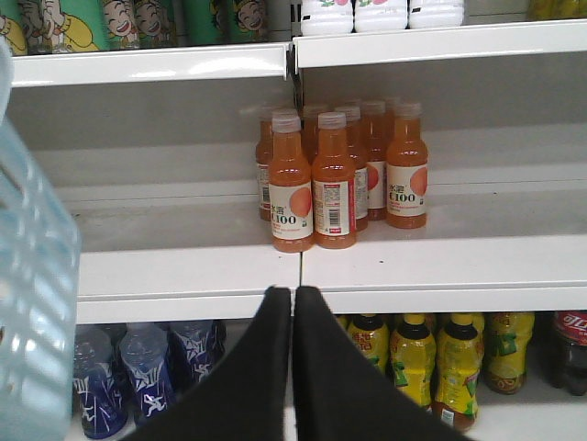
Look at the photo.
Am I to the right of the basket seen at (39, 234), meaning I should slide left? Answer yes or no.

Yes.

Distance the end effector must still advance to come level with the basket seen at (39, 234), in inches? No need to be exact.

Still 4 inches.

